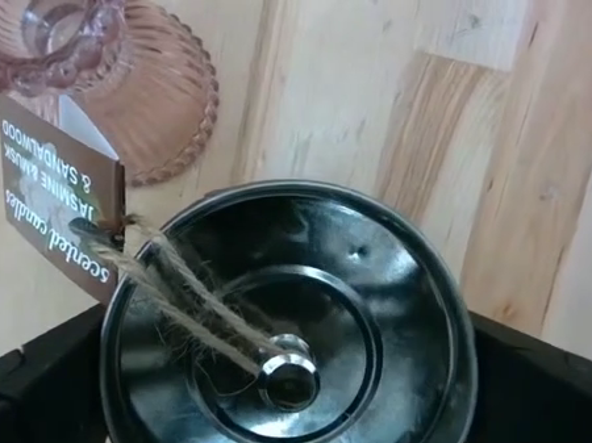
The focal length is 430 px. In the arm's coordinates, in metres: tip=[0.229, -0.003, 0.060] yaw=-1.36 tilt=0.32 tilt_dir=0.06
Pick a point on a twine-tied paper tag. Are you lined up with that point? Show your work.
Twine-tied paper tag: pixel (58, 197)
Going straight down, the gripper lands at: (278, 314)
Gap right in the picture ~ -0.052 m
Gap up in the picture ~ 0.030 m
Picture right, in the arm's axes = (cos(yaw), sin(yaw)) = (cos(-1.36), sin(-1.36)) = (0.209, -0.978)
Picture up, in the arm's axes = (-sin(yaw), cos(yaw)) = (0.978, 0.209)
Move = gap right * picture right + gap up * picture up = -0.052 * (0.209, -0.978) + 0.030 * (0.978, 0.209) = (0.018, 0.057) m
Target = tip + move = (0.229, -0.003) + (0.018, 0.057) = (0.247, 0.054) m
Distance to move = sqrt(0.018**2 + 0.057**2) = 0.060 m
Lined up (within 0.02 m)? 0.060 >= 0.02, so no
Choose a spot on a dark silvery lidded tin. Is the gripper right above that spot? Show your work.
Dark silvery lidded tin: pixel (288, 327)
Going straight down, the gripper lands at: (278, 314)
Gap right in the picture ~ -0.001 m
Gap up in the picture ~ 0.002 m
Picture right, in the arm's axes = (cos(yaw), sin(yaw)) = (cos(-1.36), sin(-1.36)) = (0.209, -0.978)
Picture up, in the arm's axes = (-sin(yaw), cos(yaw)) = (0.978, 0.209)
Move = gap right * picture right + gap up * picture up = -0.001 * (0.209, -0.978) + 0.002 * (0.978, 0.209) = (0.002, 0.001) m
Target = tip + move = (0.229, -0.003) + (0.002, 0.001) = (0.231, -0.002) m
Distance to move = sqrt(0.002**2 + 0.001**2) = 0.002 m
Lined up (within 0.02 m)? 0.002 < 0.02, so yes
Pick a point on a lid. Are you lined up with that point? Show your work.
Lid: pixel (120, 345)
Going straight down, the gripper lands at: (278, 314)
Gap right in the picture ~ -0.034 m
Gap up in the picture ~ 0.000 m
Picture right, in the arm's axes = (cos(yaw), sin(yaw)) = (cos(-1.36), sin(-1.36)) = (0.209, -0.978)
Picture up, in the arm's axes = (-sin(yaw), cos(yaw)) = (0.978, 0.209)
Move = gap right * picture right + gap up * picture up = -0.034 * (0.209, -0.978) + 0.000 * (0.978, 0.209) = (-0.007, 0.033) m
Target = tip + move = (0.229, -0.003) + (-0.007, 0.033) = (0.222, 0.030) m
Distance to move = sqrt((-0.007)**2 + 0.033**2) = 0.034 m
Lined up (within 0.02 m)? 0.034 >= 0.02, so no
